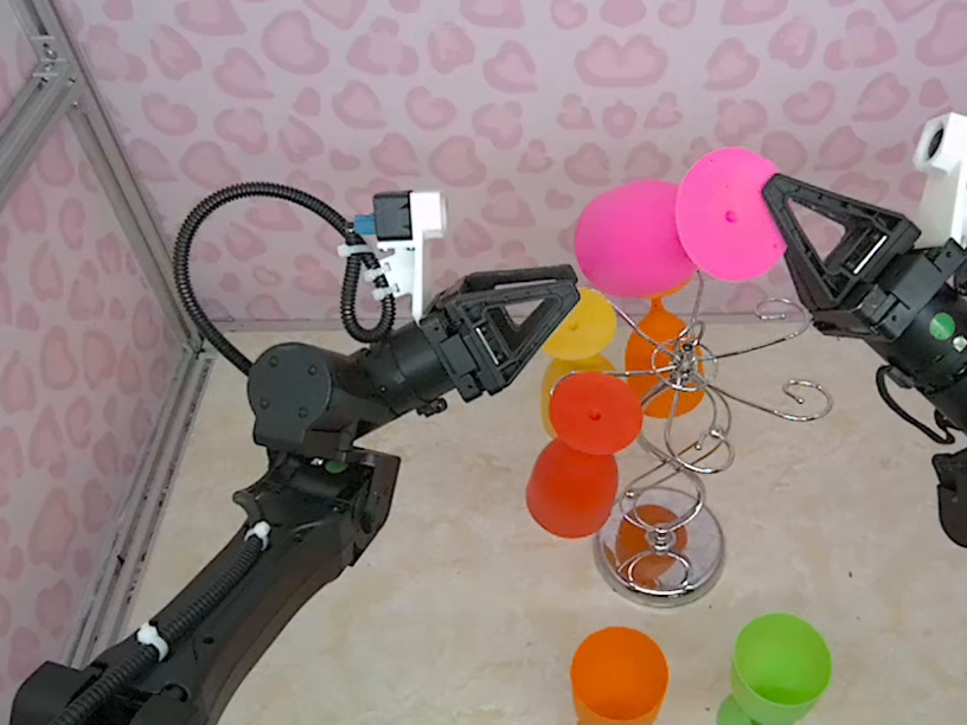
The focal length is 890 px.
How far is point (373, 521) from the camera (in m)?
0.623
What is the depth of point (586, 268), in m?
0.654
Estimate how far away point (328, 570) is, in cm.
59.3
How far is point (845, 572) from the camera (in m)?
0.985
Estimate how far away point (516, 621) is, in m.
0.951
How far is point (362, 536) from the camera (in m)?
0.628
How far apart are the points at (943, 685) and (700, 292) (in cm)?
47.9
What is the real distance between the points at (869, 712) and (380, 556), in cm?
54.4
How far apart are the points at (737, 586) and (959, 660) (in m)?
0.236
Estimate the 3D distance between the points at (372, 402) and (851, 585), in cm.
61.1
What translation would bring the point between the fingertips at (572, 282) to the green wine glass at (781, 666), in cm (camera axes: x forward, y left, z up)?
17.6, -18.8, -32.3
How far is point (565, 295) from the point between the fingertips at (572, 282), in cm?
3.8
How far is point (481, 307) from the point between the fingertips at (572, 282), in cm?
8.0
